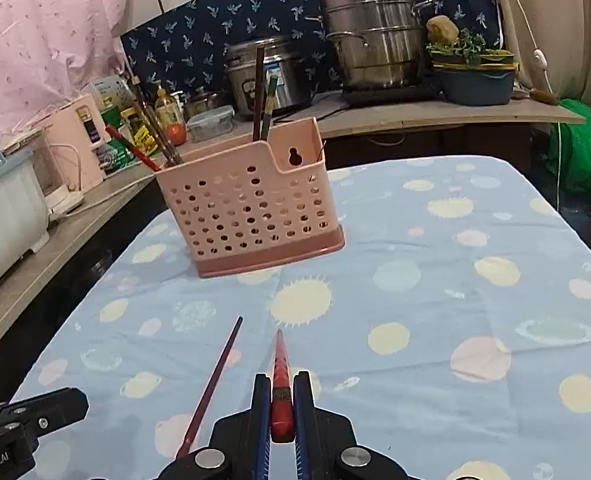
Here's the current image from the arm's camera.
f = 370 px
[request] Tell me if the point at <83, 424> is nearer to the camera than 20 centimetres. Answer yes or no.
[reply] No
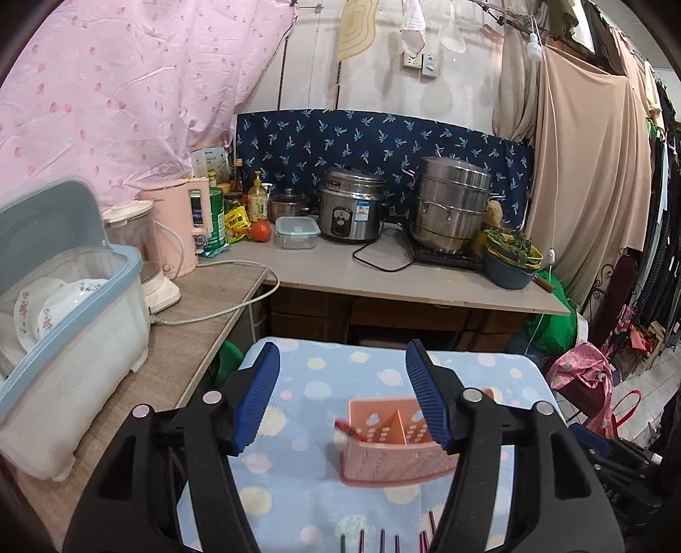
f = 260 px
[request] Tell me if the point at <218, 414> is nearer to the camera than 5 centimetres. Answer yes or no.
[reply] No
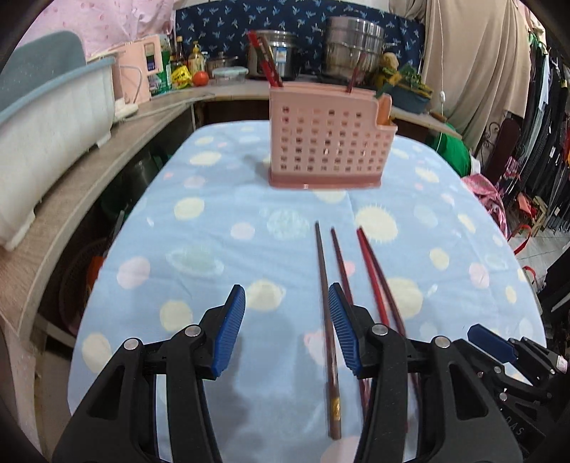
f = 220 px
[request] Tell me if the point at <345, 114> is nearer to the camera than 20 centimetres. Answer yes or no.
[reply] No
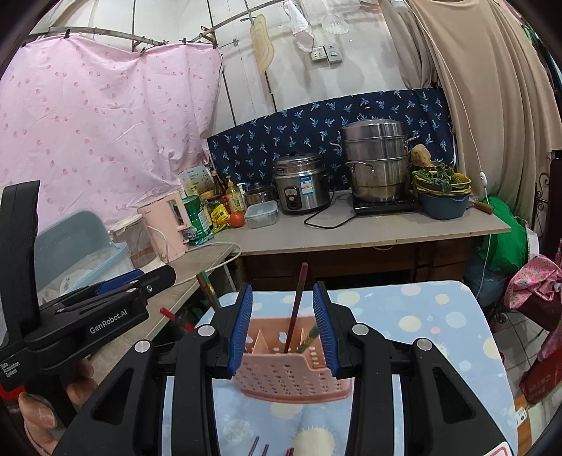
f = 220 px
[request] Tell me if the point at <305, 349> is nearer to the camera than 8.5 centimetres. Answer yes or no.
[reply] No
